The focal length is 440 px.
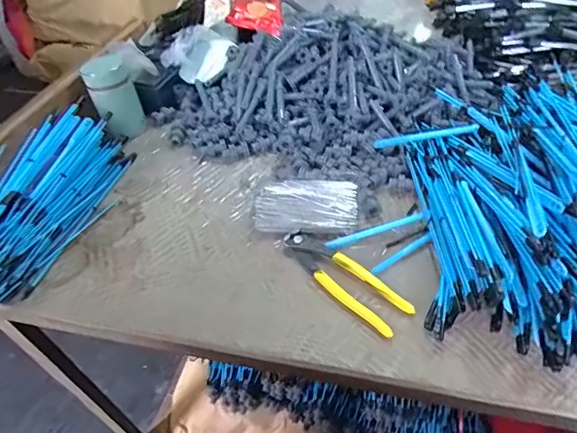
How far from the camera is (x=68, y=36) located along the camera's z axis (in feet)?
6.670

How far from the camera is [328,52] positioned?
26.00 inches

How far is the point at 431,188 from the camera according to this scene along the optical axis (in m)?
0.526

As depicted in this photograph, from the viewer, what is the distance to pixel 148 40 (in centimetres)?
80.4

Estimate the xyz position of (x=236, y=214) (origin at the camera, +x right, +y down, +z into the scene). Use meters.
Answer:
(-0.067, -0.003, 0.574)

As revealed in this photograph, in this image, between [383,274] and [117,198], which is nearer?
[383,274]

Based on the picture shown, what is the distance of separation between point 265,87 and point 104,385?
90.9cm

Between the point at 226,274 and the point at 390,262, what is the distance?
18.7cm

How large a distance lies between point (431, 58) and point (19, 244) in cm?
60.5

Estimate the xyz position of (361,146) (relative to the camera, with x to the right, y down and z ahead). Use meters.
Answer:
(0.102, -0.097, 0.605)

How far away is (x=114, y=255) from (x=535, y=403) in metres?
0.472

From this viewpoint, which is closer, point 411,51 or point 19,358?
point 411,51

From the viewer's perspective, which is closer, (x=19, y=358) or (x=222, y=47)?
(x=222, y=47)

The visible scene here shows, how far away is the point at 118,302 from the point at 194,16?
61.2 cm

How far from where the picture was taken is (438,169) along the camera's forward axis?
53.3 centimetres

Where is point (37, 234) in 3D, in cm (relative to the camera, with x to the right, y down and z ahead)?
(-29.0, 2.0, 52.5)

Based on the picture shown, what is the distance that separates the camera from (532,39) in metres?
0.652

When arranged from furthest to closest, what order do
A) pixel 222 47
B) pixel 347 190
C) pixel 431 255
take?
pixel 222 47, pixel 347 190, pixel 431 255

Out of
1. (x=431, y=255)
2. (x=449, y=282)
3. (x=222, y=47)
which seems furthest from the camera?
(x=222, y=47)

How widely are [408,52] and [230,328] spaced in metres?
0.488

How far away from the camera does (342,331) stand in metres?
0.449

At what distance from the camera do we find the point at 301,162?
611mm

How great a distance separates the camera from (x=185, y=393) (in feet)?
3.365
